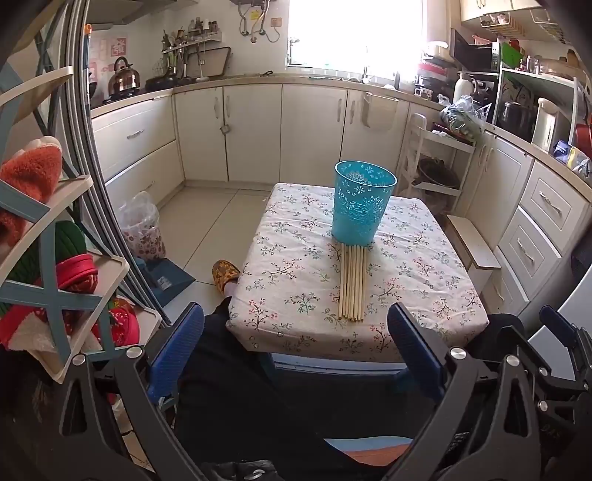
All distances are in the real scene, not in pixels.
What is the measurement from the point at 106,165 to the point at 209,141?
28.36 inches

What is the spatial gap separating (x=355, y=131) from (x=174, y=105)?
46.83 inches

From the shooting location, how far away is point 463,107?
2.542 ft

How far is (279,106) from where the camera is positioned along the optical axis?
1.158 meters

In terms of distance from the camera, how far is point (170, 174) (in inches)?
53.33

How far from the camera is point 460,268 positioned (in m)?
0.436

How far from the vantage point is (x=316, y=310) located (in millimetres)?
358

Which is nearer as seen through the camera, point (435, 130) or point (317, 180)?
point (435, 130)

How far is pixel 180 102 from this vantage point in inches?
45.69

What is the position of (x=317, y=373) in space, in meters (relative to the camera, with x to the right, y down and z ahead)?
(0.074, 0.435, 0.655)

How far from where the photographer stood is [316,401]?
57.7 cm

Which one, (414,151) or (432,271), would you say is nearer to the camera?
(432,271)

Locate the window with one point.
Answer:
(355, 33)

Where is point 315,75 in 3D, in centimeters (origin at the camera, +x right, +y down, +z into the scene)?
(15.6, -126.3, 141.0)

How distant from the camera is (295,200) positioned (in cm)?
63.2

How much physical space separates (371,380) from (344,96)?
1349 mm

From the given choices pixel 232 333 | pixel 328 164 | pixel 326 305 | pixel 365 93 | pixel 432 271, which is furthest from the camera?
pixel 328 164

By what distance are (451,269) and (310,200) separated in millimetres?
420
